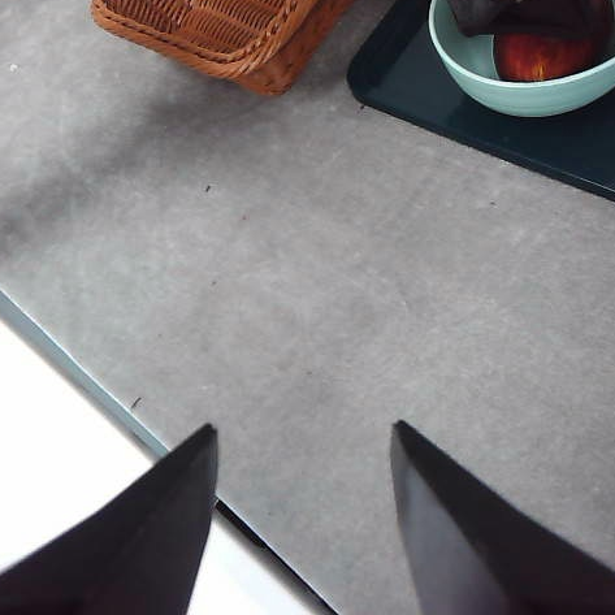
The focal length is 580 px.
<question>Say how far the tool tip is from the bowl near (525, 95). (in m)</question>
<answer>About 0.25 m.</answer>
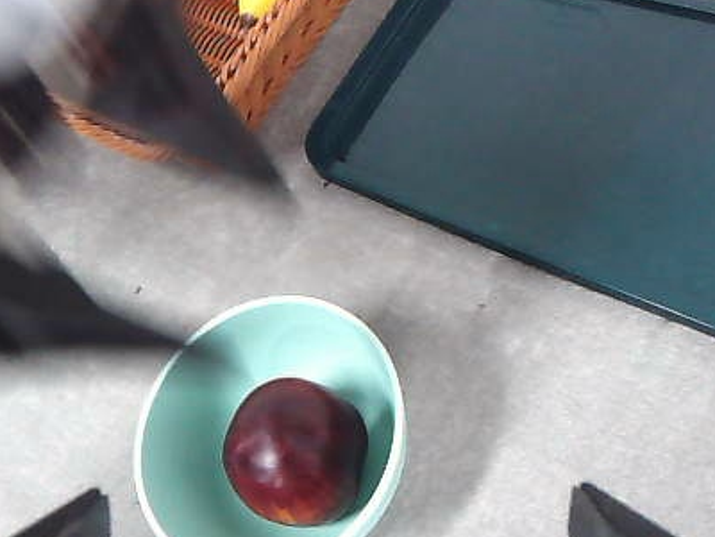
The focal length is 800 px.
<question>Say how far the tool tip is from the bowl near (183, 464). (in m)</question>
<answer>About 0.27 m.</answer>
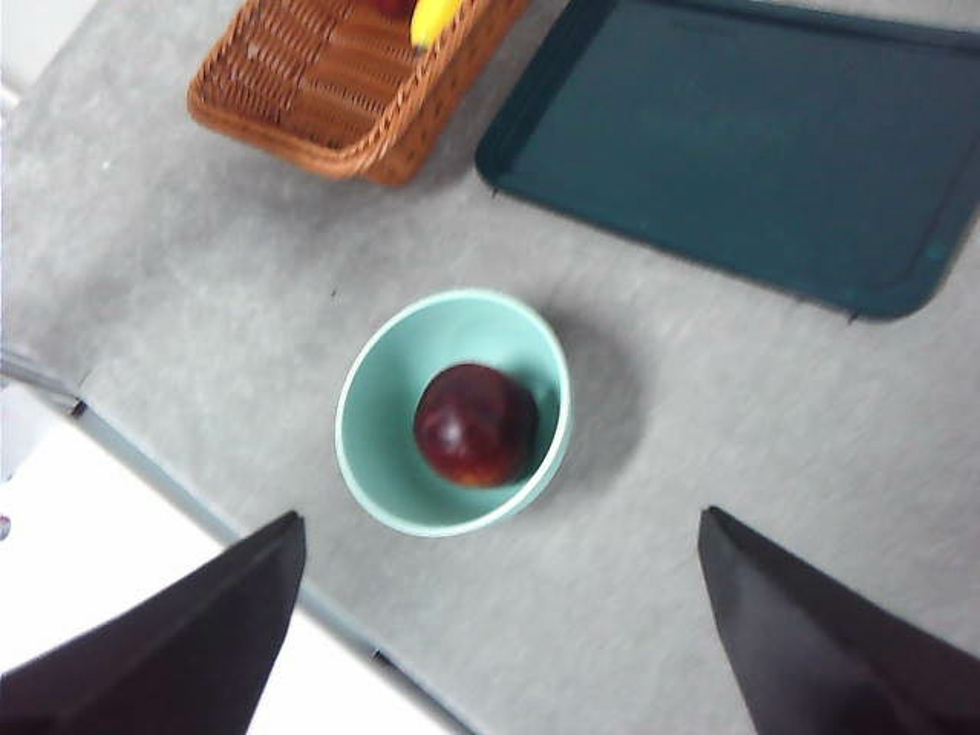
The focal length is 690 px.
<question>Say how far the tool tip is from the broad flat rectangle near (735, 138). (in m)</question>
<answer>About 0.32 m.</answer>
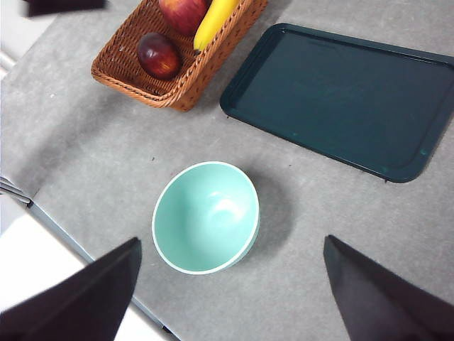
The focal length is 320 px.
<question>Say how far the tool tip is from the dark teal rectangular tray near (340, 99). (in m)</question>
<answer>About 0.32 m.</answer>
